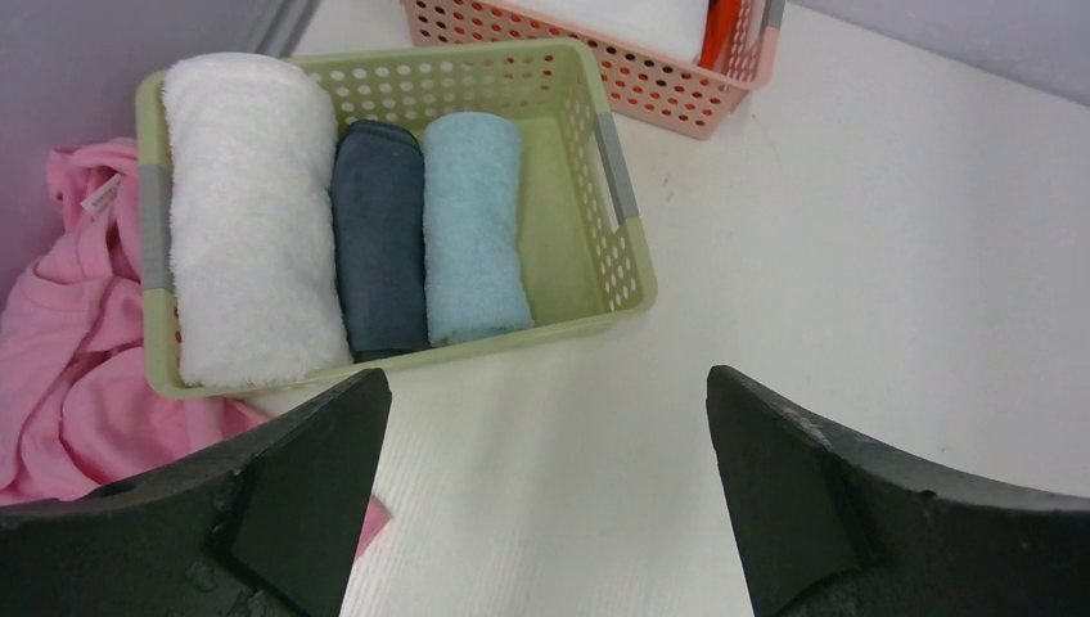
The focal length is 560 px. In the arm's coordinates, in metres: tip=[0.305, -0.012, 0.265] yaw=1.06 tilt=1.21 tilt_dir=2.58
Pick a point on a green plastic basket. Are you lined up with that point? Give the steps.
Green plastic basket: pixel (636, 278)
Where the gripper would land if lowered vertically: (504, 451)
Offset right in the image: about 0.079 m
Offset up in the image: about 0.103 m
Image right, in the arm's axes = (cos(yaw), sin(yaw)) = (cos(1.06), sin(1.06)) = (0.489, 0.872)
Image up, in the arm's axes = (-sin(yaw), cos(yaw)) = (-0.872, 0.489)
Move = offset right * image right + offset up * image up = 0.079 * (0.489, 0.872) + 0.103 * (-0.872, 0.489) = (-0.051, 0.119) m
Target = tip + move = (0.305, -0.012) + (-0.051, 0.119) = (0.254, 0.107) m
Length of the move = sqrt((-0.051)^2 + 0.119^2) = 0.129 m
Lined up (within 0.02 m)? 0.129 >= 0.02, so no
